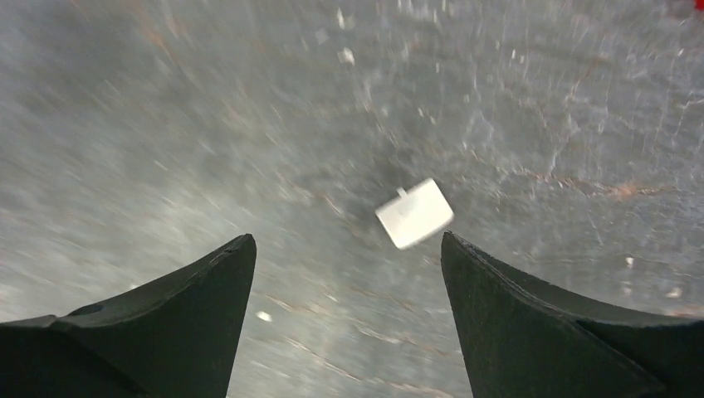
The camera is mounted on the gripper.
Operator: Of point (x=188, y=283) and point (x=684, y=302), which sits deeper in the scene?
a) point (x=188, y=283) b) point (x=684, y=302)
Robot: b)
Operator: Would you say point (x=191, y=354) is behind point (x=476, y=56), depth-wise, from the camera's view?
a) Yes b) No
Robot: b)
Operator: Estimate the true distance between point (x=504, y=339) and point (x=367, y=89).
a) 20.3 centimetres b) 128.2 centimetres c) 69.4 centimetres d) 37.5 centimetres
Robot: a)
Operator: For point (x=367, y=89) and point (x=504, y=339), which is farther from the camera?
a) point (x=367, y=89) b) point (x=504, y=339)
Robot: a)
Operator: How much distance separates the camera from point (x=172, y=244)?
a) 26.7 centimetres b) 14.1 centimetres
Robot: a)
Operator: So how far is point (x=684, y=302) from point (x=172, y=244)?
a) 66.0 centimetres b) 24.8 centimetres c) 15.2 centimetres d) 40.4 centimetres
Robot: d)
